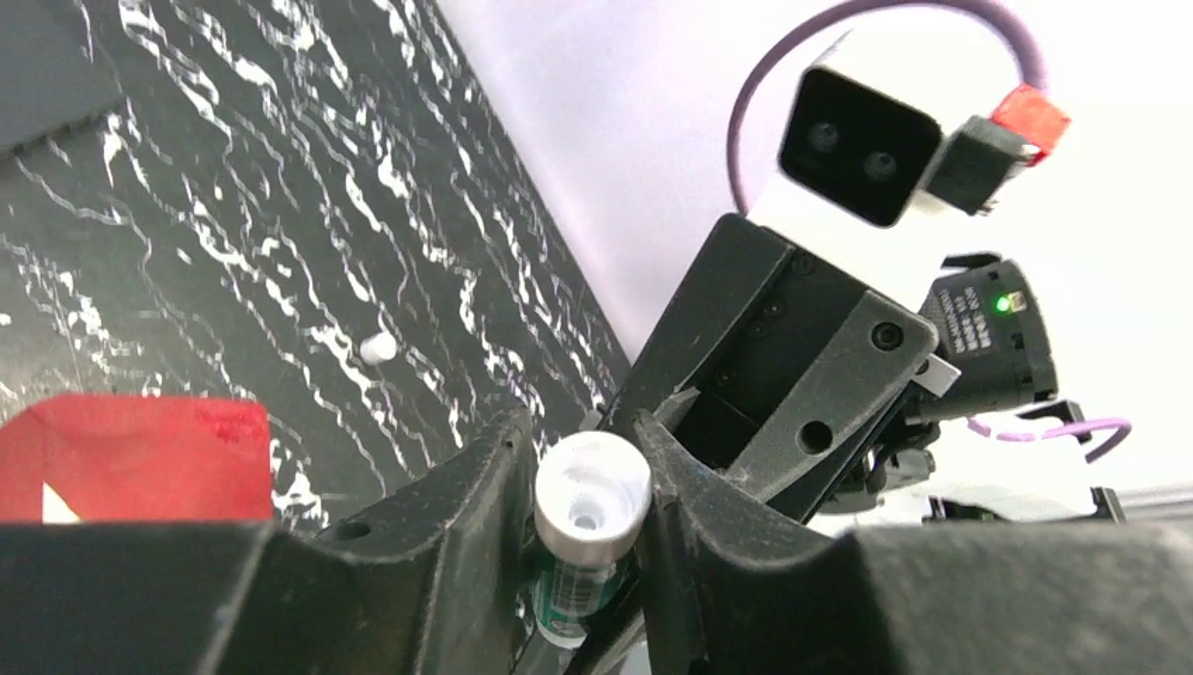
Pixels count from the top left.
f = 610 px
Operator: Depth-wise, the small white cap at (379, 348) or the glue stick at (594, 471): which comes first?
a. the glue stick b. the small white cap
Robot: a
